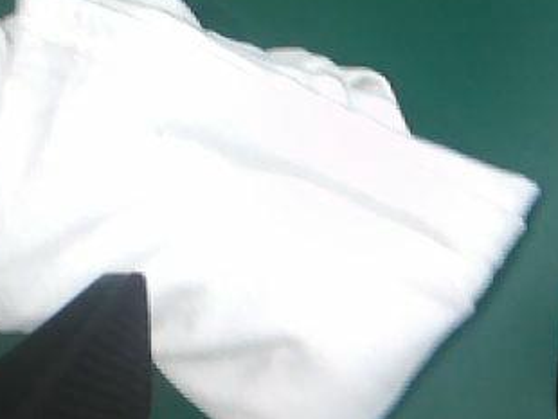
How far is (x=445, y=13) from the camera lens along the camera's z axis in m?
0.337

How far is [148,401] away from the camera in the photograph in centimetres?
12.7

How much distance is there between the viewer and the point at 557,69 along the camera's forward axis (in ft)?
1.053

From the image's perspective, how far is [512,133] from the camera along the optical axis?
326 mm

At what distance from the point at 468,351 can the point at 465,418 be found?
0.023 meters

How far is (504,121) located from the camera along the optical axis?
327 mm

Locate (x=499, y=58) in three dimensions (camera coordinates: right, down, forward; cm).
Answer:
(8.4, -5.7, 32.9)

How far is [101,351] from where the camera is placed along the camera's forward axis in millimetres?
104

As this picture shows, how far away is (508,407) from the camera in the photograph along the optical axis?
0.315m

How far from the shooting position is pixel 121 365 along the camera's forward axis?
112 mm

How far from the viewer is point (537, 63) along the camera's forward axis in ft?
1.064

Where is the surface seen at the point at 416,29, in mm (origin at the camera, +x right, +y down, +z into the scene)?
(54, -71, 342)

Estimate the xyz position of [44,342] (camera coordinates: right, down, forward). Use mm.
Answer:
(-25, 14, 101)
